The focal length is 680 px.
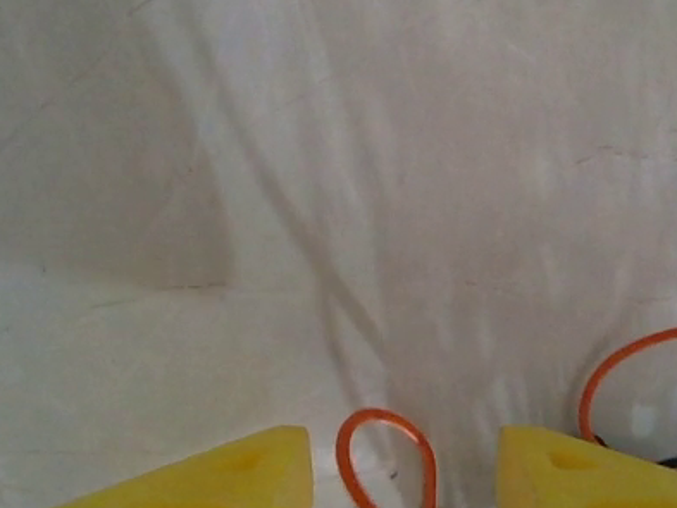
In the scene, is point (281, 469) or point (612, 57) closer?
point (281, 469)

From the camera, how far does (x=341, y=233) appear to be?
99 mm

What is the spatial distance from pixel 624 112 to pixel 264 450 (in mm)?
78

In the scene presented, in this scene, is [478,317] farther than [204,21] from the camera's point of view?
Yes

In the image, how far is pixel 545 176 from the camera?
4.23 inches

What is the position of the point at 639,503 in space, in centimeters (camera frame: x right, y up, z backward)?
(3.2, -2.6, -7.0)

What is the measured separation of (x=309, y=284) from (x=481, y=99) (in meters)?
0.038

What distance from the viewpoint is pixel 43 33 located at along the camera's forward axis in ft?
0.260

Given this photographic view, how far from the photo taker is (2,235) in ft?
0.278

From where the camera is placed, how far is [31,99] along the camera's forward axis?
8.1 cm

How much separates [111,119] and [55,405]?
0.126 ft

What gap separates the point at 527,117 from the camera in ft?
0.338

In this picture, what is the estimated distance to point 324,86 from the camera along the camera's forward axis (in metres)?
0.091

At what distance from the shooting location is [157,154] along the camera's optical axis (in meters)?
0.087

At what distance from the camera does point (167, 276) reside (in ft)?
0.305

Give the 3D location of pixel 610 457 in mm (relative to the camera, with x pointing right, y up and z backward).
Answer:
(32, -24, -78)

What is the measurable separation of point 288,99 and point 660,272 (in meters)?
0.078

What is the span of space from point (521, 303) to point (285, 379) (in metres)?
0.041

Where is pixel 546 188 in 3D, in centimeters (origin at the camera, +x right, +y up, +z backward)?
(3.4, 1.1, -10.8)
